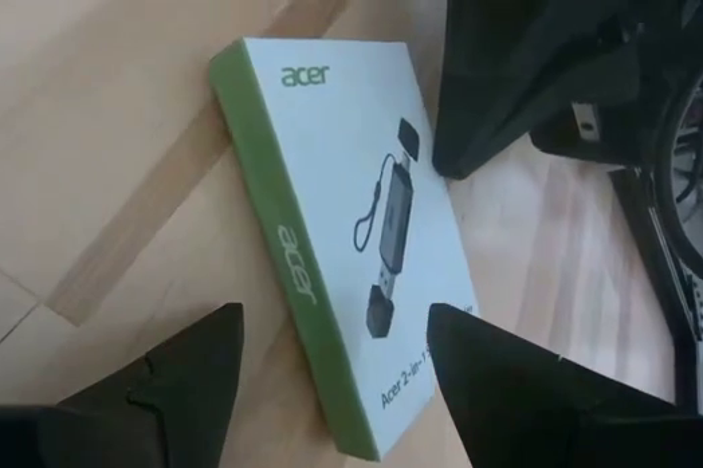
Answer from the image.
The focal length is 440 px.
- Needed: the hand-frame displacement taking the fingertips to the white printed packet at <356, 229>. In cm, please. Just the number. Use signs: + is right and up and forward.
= [+0.5, +1.9, +1.3]
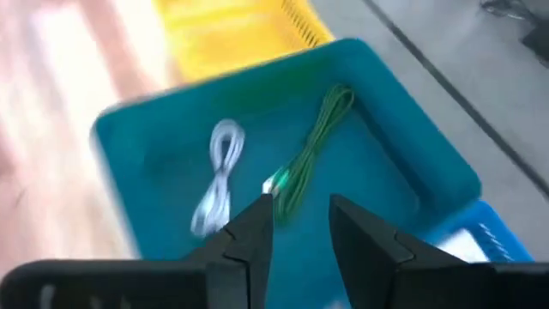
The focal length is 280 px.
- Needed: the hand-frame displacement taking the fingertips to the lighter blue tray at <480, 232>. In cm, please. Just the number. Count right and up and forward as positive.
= [+16.3, -8.7, +10.2]
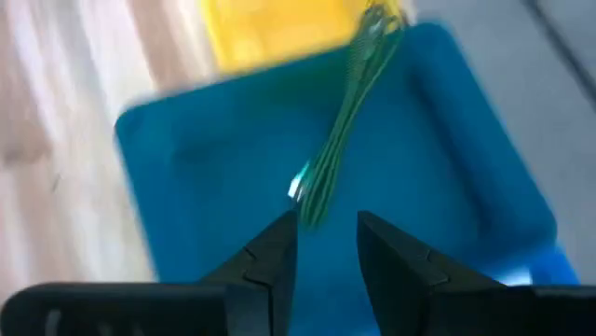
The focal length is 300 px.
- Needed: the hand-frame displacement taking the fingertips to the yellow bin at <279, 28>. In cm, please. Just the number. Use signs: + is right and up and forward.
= [-2.9, +8.0, +21.9]
